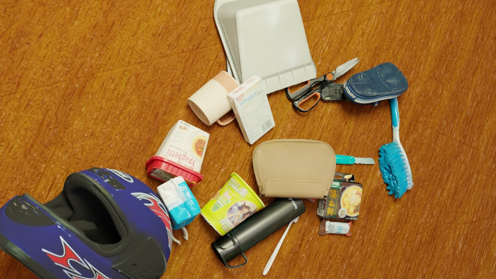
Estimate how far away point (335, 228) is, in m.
1.161
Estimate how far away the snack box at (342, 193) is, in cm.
116.8
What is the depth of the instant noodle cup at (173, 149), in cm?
94.7
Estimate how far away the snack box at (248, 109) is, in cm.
101.6
